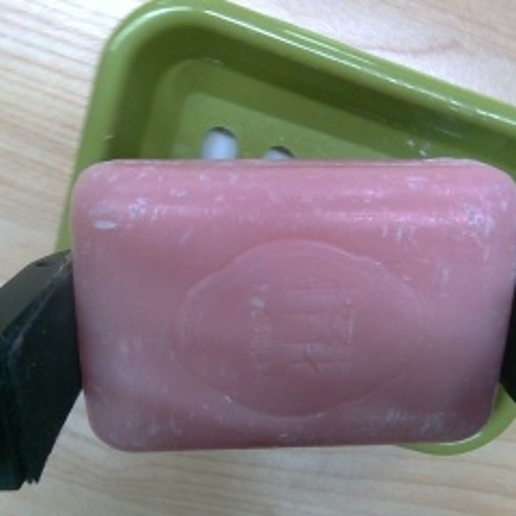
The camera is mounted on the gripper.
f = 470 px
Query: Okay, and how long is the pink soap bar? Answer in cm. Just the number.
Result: 6.7
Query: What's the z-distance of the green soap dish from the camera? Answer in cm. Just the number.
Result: 12.0
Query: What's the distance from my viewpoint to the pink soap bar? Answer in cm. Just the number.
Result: 6.6
